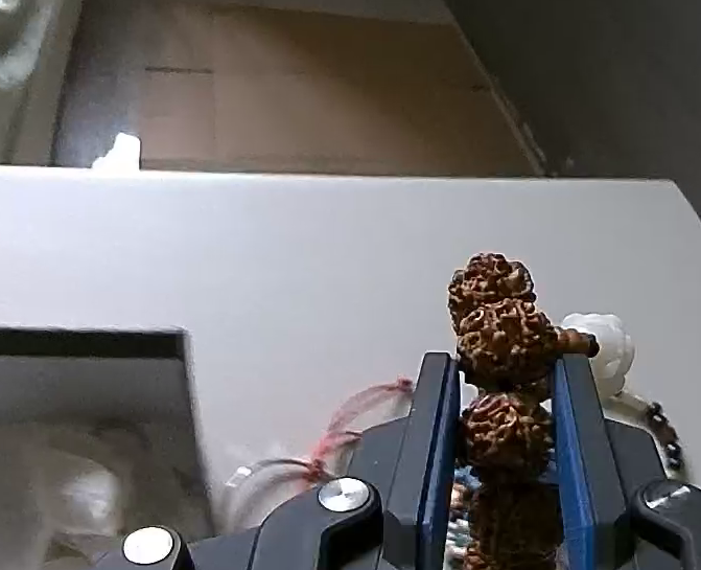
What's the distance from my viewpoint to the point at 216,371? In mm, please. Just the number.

241

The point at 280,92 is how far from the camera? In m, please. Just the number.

1.06

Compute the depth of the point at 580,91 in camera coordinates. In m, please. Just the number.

0.97

